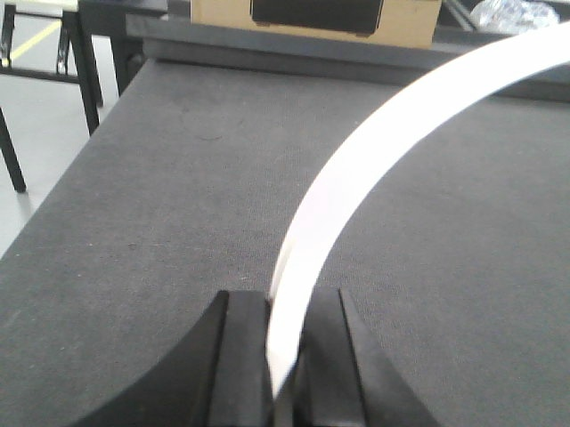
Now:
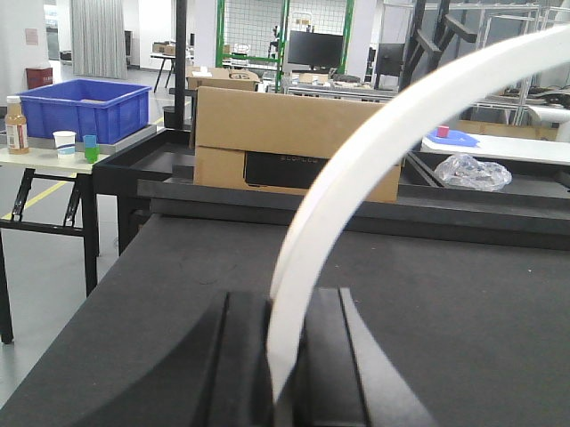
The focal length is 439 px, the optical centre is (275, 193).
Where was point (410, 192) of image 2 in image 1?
[445, 37]
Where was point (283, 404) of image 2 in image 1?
moved
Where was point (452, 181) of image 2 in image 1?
[489, 26]
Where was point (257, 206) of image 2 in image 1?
[268, 51]
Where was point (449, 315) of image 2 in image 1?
[478, 177]
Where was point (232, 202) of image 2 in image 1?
[238, 45]
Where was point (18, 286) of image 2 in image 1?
[22, 135]
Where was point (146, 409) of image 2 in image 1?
on the gripper
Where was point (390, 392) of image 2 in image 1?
on the gripper
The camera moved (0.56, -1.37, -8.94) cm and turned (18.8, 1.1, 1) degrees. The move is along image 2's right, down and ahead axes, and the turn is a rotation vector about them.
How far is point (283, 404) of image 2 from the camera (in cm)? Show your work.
Same point in image 1: it moved, so can't triangulate
Depth ≈ 8.4 cm
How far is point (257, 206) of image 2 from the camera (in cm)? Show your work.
Same point in image 1: (268, 51)
Lens distortion: small
With the camera's turn undone = (268, 51) rotated by (-18.8, -1.1, -1) degrees = (259, 200)
Disparity in y = 200 - 206 = -6 px, too small to triangulate
Depth ≈ 98.1 cm
